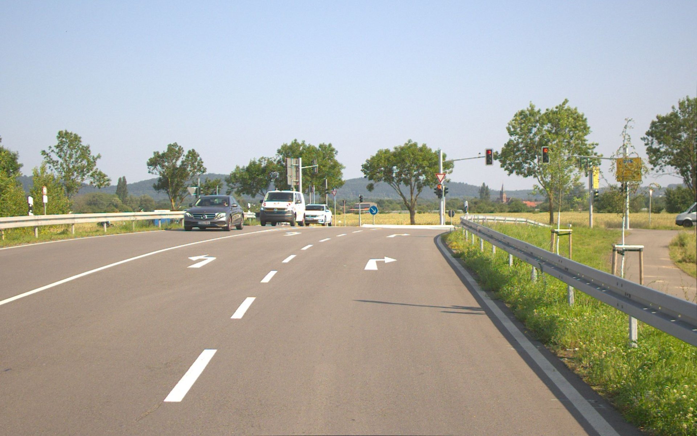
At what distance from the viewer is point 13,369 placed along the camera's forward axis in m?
10.6

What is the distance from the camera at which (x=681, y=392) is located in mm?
8611

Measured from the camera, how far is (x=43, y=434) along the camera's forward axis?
7734 millimetres

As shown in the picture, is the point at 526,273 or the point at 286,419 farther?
the point at 526,273

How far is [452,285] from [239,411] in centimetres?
1222

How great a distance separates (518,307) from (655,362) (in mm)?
6263

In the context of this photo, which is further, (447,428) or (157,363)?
(157,363)

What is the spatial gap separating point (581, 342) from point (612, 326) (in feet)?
3.27

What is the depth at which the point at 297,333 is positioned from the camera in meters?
13.6

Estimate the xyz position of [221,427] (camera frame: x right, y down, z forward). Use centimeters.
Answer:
(-82, 139, 814)

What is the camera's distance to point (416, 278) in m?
22.4

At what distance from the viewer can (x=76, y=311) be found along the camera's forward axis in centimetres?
1569

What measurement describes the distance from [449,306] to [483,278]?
512 centimetres

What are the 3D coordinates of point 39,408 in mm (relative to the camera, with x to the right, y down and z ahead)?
(-2168, 1369, 8799)

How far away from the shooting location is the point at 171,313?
1564cm

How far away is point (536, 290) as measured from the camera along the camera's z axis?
17.6 metres

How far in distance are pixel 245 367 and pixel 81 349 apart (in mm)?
1964

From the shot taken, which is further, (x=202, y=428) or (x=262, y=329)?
(x=262, y=329)

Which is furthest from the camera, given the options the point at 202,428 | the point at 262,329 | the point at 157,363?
the point at 262,329

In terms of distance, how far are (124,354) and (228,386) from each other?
208 centimetres

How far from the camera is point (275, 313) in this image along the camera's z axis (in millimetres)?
15919

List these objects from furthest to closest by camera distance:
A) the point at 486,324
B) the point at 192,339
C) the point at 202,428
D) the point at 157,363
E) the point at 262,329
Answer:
the point at 486,324 → the point at 262,329 → the point at 192,339 → the point at 157,363 → the point at 202,428

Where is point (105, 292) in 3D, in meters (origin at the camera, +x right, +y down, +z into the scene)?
(-3.62, 1.17, 18.69)
